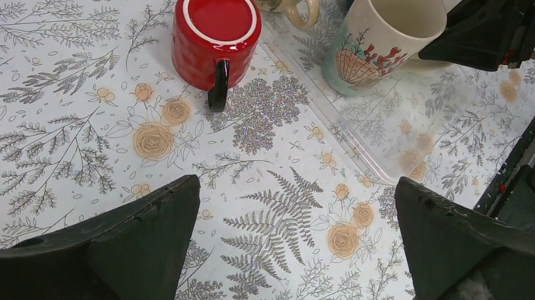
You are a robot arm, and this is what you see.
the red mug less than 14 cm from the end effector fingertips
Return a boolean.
False
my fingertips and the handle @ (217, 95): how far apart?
~21.1 cm
